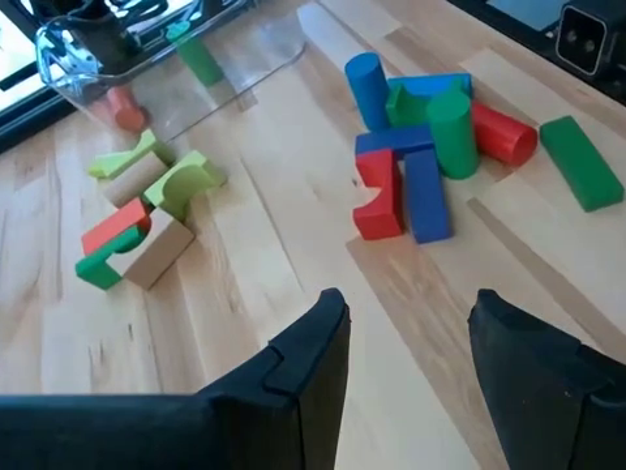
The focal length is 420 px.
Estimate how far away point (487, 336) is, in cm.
9.2
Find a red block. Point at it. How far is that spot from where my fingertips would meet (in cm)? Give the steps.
Where the fingertips would meet: pixel (408, 313), depth ≈ 11.0 cm
Red block: pixel (378, 217), depth ≈ 28.9 cm
Ahead = object depth - fingertip depth = 28.9 - 11.0 = 17.9 cm
Right of the fingertips ≈ -0.4 cm
Down from the fingertips ≈ -3.4 cm
Distance = √(ahead² + right² + down²) = √(17.9² + (-0.4)² + (-3.4)²) = 18.2 cm
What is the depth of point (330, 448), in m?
0.08
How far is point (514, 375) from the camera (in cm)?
7.9
